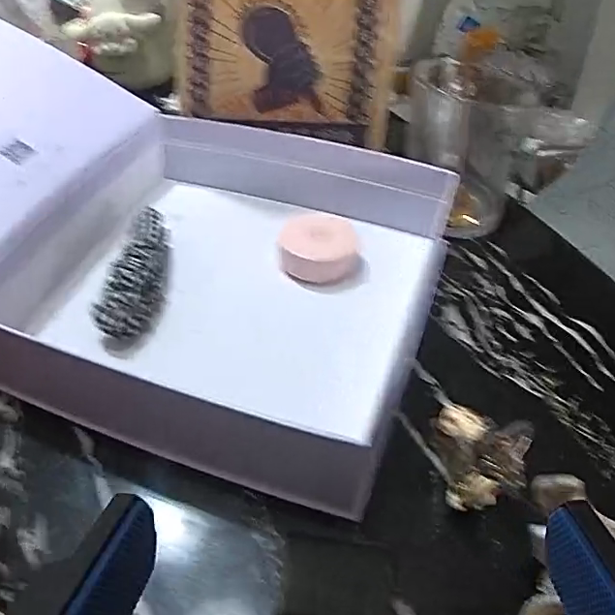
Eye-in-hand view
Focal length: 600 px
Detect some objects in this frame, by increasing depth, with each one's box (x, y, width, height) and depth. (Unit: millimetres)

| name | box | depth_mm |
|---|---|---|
| black white hair clip | [92, 207, 77, 136] | 304 |
| clear glass cup | [409, 58, 130, 180] | 337 |
| pink round container | [278, 213, 81, 72] | 353 |

